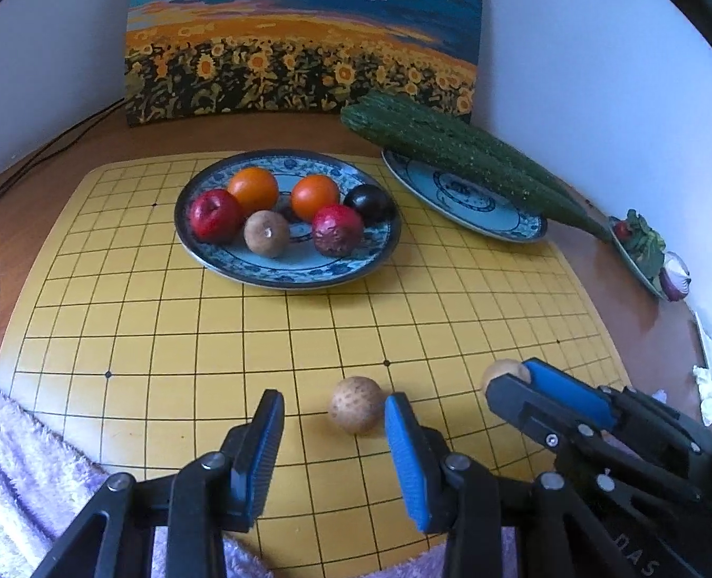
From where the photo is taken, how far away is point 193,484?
5.9 cm

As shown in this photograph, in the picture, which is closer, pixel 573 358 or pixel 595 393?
pixel 595 393

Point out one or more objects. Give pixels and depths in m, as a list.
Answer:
- cucumbers (451,141): 0.258 m
- smooth matt yellow grid board (187,346): 0.139 m

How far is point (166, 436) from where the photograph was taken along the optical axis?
11.0 centimetres

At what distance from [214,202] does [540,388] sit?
192mm

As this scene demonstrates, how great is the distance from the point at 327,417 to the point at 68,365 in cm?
13.8

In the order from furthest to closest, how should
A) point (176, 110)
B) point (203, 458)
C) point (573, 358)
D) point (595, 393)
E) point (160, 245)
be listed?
point (176, 110) → point (573, 358) → point (160, 245) → point (595, 393) → point (203, 458)

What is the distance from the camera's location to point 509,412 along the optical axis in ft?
0.37

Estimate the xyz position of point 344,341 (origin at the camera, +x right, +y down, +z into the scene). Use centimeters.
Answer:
(-0.6, 2.7, 16.3)

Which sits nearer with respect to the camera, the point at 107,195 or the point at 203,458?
the point at 203,458

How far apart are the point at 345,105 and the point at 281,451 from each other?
403 mm

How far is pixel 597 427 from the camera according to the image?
0.284 feet

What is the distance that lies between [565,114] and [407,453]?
0.58 meters

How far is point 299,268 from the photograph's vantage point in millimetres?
182

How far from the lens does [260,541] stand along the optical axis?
93 mm

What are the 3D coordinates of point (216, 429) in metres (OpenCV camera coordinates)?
(-0.059, 0.059, 0.119)

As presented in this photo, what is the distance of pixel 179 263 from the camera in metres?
0.17

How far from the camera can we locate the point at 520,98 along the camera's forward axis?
435 mm
